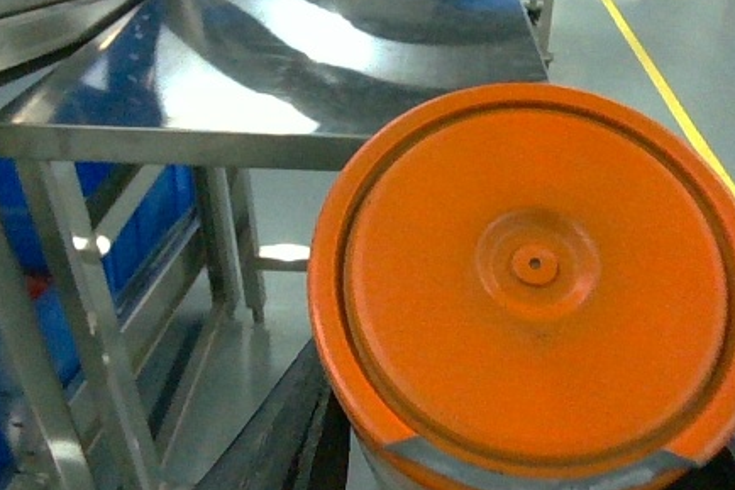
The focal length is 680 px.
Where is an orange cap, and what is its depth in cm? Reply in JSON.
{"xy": [541, 282], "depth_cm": 6.5}
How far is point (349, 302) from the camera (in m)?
0.07
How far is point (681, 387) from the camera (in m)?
0.06
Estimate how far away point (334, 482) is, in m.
0.07
